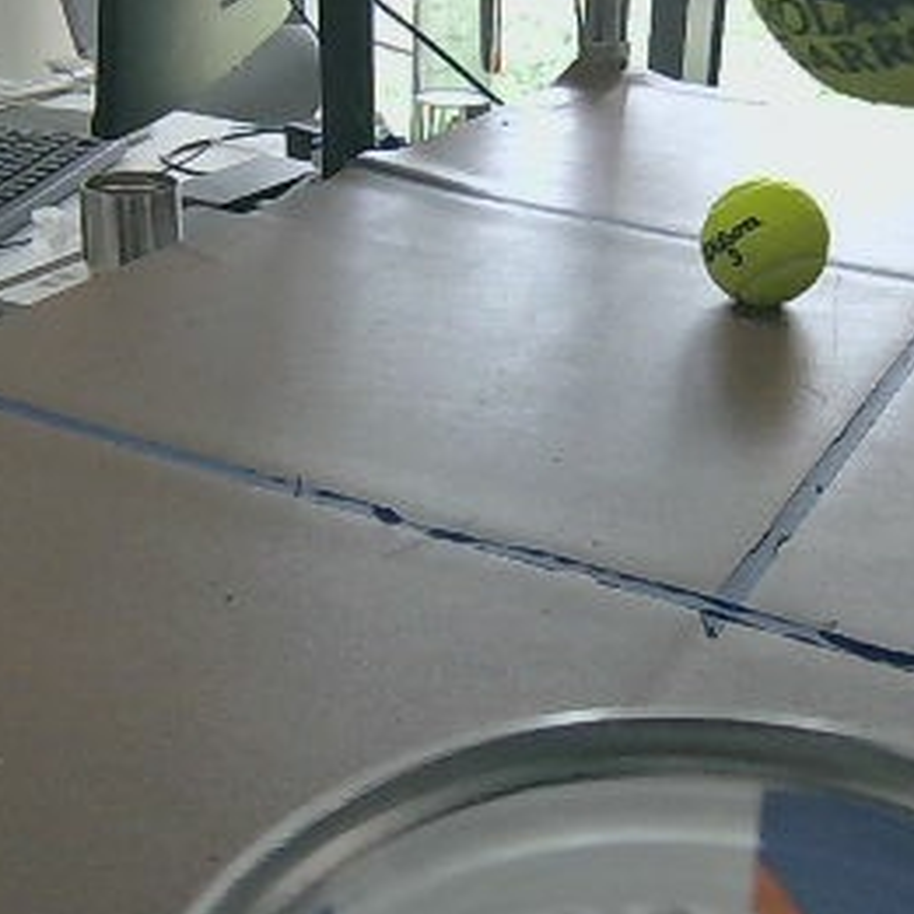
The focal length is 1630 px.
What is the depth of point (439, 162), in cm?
110.2
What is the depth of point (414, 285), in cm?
87.3
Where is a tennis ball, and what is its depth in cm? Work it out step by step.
Pixel: (765, 243)
Endpoints: (702, 243), (828, 243)
Span in pixels = 828 - 702 = 126 px
Real span ~ 6.5 cm
Distance from the camera = focal length * real span / span in pixels = 1630 * 6.5 / 126 = 84.1 cm
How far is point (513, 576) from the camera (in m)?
0.59
